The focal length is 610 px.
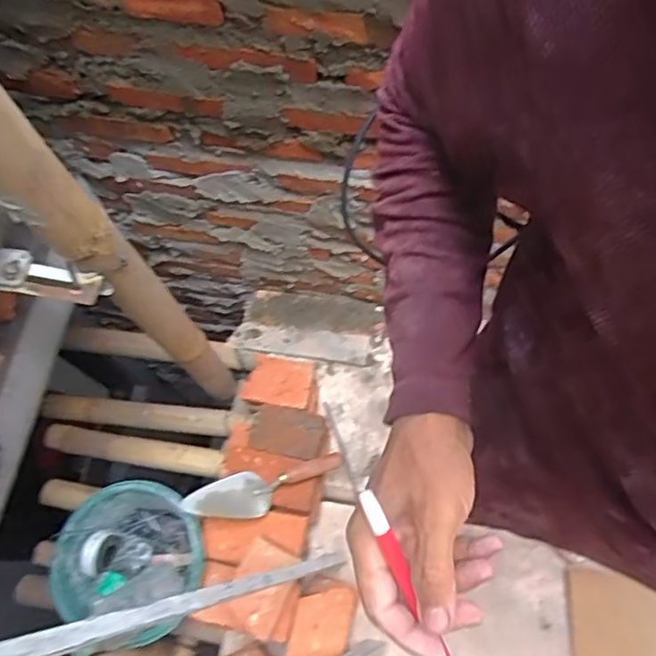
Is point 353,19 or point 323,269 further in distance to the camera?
point 323,269

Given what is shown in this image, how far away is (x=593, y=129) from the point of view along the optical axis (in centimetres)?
20.9

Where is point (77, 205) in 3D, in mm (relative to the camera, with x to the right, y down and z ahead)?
(-254, -125, 626)

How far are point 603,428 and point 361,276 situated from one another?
95.2cm

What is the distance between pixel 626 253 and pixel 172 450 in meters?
1.23

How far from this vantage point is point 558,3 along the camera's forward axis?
0.648 feet

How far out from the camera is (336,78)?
2.527 ft

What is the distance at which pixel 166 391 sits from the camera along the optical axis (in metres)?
2.34

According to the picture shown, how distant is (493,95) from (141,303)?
72.5 centimetres

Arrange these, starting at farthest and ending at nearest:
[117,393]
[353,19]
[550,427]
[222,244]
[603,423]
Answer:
[117,393], [222,244], [353,19], [550,427], [603,423]

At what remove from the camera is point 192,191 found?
3.493ft

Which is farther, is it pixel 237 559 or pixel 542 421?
pixel 237 559

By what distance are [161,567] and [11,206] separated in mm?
819

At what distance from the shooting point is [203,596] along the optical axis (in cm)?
69.8

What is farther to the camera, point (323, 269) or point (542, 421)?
point (323, 269)

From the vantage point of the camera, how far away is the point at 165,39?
0.75 metres

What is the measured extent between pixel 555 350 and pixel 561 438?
0.05m

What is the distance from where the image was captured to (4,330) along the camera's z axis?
96.2 centimetres

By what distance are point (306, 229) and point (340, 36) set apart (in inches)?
17.90

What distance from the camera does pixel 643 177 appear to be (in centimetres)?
20.2

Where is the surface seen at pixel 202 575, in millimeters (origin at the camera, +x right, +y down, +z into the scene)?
(-228, 449, 1130)

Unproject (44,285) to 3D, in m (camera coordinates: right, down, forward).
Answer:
(-0.337, -0.051, 0.735)

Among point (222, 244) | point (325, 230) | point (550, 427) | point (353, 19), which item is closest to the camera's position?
point (550, 427)
